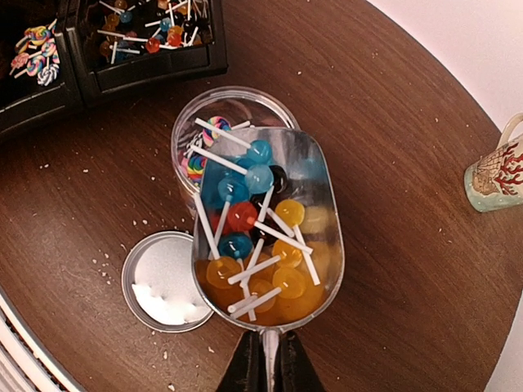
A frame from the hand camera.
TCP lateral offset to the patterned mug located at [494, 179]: 297 mm right
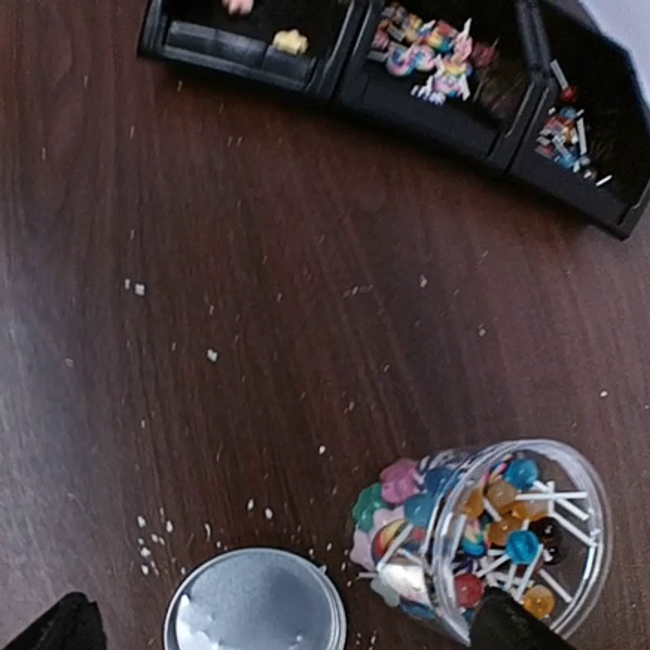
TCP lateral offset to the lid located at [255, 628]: 12 mm left
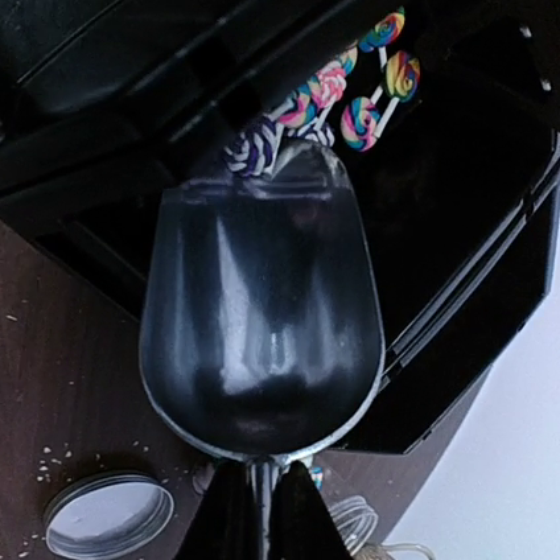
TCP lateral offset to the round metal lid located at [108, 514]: 97 mm left
